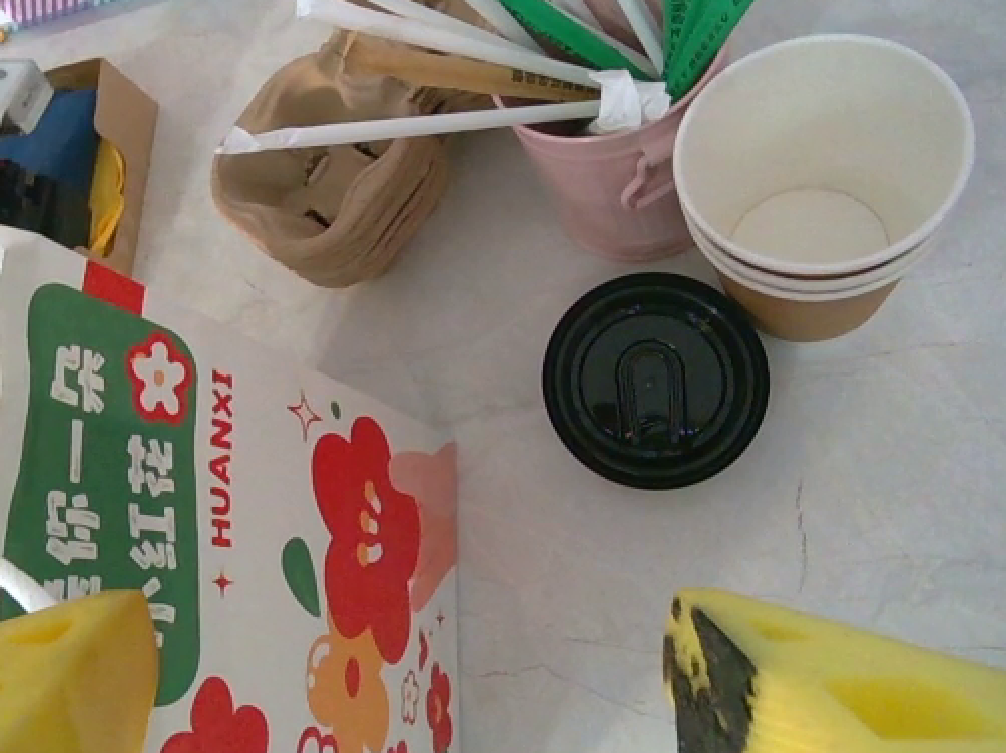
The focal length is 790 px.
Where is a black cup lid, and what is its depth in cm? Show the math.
Position in the image: (656, 375)
Edge pixels: (542, 381), (768, 381)
Apparent size = 768 - 542 = 226 px
Actual size ≈ 9.1 cm
Distance = focal length * actual size / apparent size = 790 * 9.1 / 226 = 31.8 cm
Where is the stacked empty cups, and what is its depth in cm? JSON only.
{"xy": [826, 181], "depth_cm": 32.9}
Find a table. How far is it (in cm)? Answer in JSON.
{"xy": [888, 513], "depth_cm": 31.5}
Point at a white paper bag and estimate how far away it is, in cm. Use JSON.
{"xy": [263, 551], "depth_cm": 23.1}
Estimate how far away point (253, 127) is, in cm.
41.8
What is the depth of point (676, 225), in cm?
36.1
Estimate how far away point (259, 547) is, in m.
0.230
